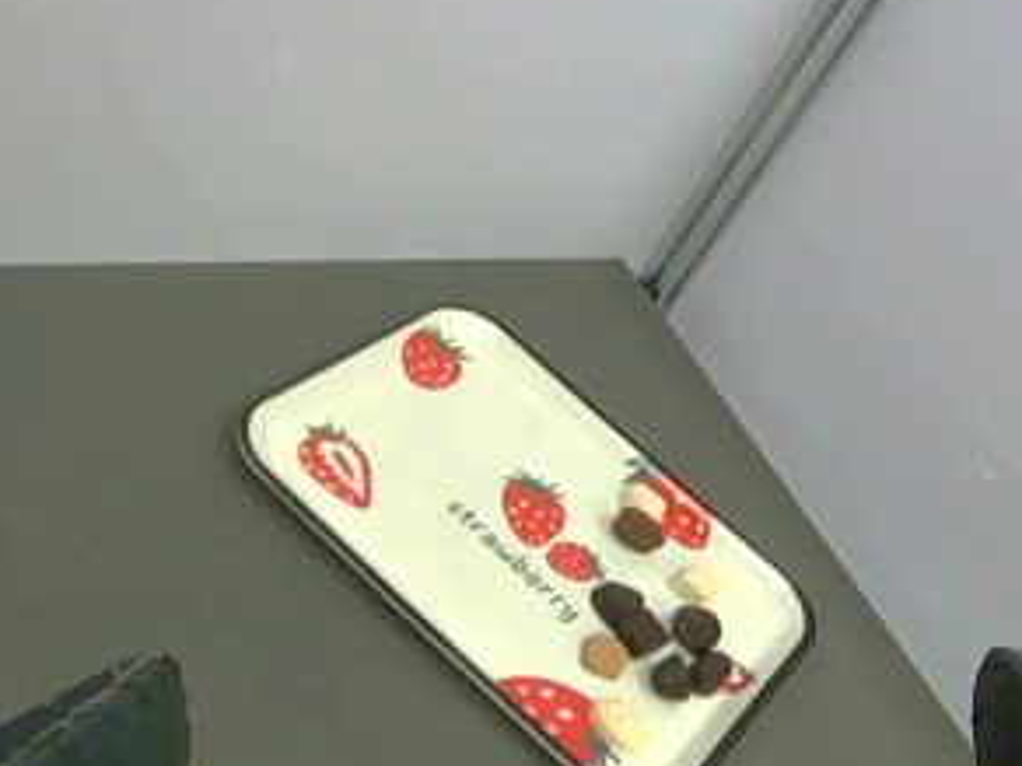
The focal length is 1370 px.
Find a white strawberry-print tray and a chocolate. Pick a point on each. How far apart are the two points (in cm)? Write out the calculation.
White strawberry-print tray: pixel (460, 473), depth ≈ 89.3 cm
Chocolate: pixel (694, 627), depth ≈ 88.2 cm
Difference across the image ≈ 18.1 cm
Depth difference = 89.3 - 88.2 = 1.1 cm
Straight-line distance = sqrt(difference across the image^2 + depth difference^2) = sqrt(18.1^2 + 1.1^2) = 18.1 cm
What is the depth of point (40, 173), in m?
0.795
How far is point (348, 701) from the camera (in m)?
0.741
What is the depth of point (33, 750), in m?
0.113
